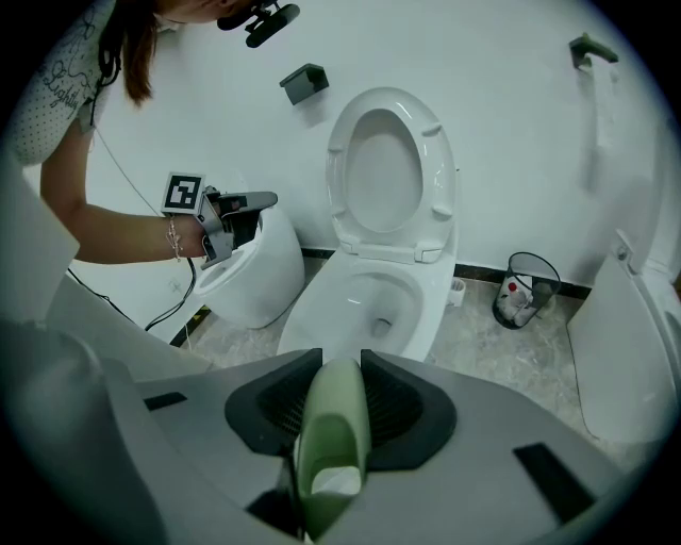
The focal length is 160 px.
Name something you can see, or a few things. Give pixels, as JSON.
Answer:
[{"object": "green handle", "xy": [332, 446]}, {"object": "wire wastebasket", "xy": [527, 287]}]

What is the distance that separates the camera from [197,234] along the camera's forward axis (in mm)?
199

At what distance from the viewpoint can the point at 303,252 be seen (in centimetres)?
133.1

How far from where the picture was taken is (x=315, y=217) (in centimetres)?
101.2

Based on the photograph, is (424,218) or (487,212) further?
(487,212)

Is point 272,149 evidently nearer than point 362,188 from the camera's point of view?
No

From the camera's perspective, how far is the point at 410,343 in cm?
27.9

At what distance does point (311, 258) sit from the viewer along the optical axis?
1.316 meters

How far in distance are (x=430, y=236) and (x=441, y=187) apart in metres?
0.122

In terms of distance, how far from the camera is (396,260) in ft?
1.451

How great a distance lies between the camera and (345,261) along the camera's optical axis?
0.521 metres

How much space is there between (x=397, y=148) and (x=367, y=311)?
520 millimetres

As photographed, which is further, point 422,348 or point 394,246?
point 394,246

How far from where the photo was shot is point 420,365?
78 millimetres

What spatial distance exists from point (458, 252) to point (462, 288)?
0.635ft

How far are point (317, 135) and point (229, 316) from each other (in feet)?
3.332

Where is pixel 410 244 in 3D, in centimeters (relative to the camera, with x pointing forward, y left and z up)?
(41.7, -18.7, 7.6)

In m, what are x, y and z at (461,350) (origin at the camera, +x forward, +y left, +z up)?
(0.532, -0.489, -0.322)
